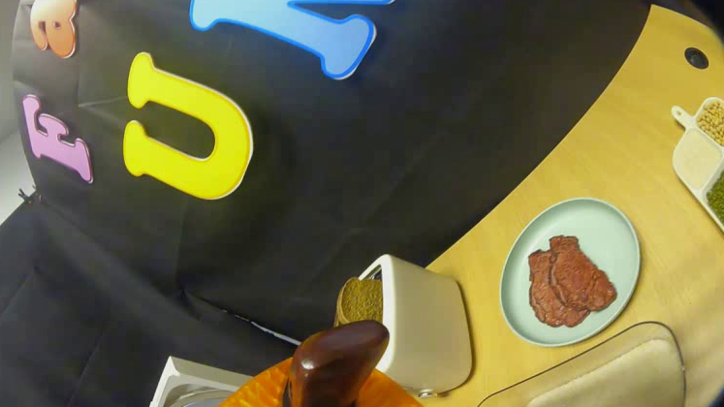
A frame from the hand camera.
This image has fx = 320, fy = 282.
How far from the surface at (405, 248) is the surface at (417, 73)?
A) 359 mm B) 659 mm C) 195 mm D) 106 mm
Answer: A
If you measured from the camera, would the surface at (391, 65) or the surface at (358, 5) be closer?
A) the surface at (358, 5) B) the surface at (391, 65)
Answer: A
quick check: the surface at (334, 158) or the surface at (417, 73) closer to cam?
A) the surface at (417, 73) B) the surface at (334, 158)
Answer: A
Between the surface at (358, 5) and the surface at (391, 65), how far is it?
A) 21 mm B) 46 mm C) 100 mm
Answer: C
